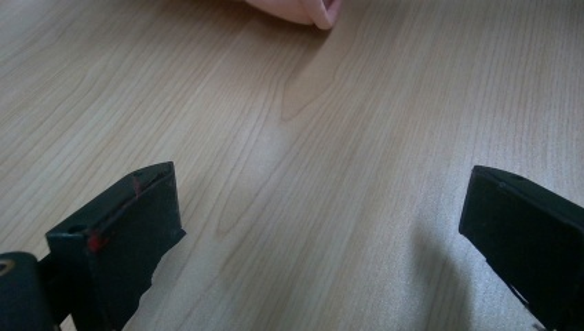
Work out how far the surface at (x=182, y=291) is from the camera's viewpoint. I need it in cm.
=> roughly 11.0 cm
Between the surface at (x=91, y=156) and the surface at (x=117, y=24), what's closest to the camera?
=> the surface at (x=91, y=156)
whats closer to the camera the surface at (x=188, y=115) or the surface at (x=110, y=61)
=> the surface at (x=188, y=115)
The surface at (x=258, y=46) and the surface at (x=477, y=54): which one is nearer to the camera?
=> the surface at (x=477, y=54)
